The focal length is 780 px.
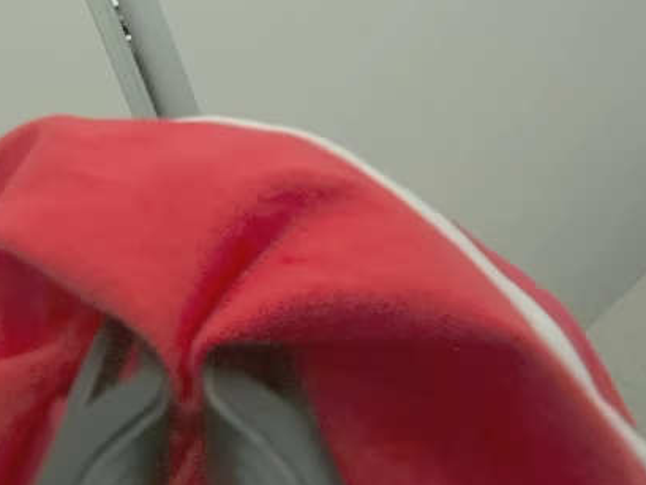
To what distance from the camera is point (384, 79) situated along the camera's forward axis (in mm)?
962

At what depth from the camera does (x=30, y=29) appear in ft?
2.179

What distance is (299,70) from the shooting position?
34.31 inches

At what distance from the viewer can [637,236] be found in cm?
134.5

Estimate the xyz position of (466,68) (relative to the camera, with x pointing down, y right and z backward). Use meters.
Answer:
(-0.233, 0.190, -1.066)

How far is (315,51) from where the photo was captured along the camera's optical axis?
0.888 m

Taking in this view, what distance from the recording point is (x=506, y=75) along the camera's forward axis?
3.683ft

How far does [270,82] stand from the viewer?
2.768 ft

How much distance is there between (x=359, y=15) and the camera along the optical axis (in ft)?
3.064

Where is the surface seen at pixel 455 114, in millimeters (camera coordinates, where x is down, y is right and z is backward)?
(-168, 173, -1047)

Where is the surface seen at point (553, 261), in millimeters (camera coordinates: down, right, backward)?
(27, 332, -1183)

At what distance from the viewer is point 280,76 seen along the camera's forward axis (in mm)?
853
